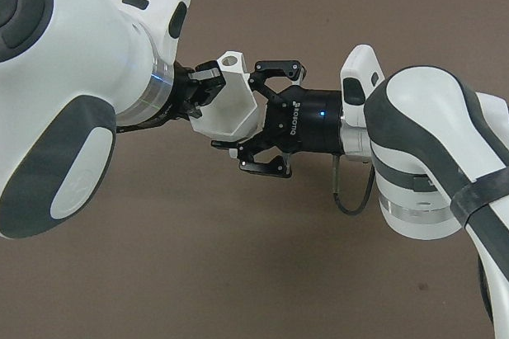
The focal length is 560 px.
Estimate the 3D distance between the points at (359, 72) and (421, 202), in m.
0.157
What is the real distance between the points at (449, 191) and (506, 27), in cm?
53.3
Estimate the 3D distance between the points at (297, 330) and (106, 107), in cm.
54.4
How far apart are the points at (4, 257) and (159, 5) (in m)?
0.576
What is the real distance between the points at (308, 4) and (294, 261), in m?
0.397
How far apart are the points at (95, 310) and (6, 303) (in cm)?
12.9
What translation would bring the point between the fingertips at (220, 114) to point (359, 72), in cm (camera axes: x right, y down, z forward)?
16.7, -3.3, -12.3
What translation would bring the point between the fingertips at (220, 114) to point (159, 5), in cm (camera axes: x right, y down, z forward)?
-0.5, -6.8, -24.8
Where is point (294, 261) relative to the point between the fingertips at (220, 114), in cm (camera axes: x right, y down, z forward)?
8.7, 21.0, 13.3
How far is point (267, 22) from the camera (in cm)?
87.3
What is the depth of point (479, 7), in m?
0.879
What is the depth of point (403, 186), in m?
0.514
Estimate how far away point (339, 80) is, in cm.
86.6
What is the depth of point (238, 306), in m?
0.837
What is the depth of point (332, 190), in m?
0.860
